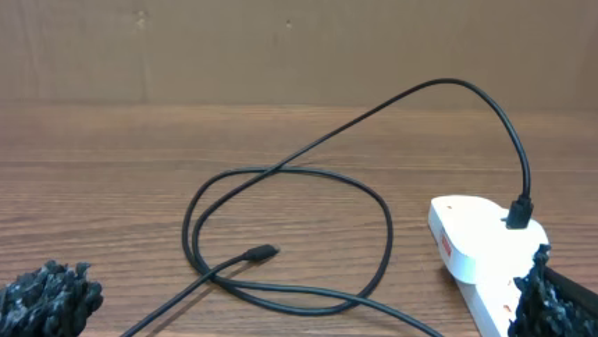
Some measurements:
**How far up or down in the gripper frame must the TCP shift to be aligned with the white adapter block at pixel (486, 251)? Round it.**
down: 0.13 m

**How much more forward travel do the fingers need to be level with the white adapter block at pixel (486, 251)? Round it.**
approximately 0.17 m

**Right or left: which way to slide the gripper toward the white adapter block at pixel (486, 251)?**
right

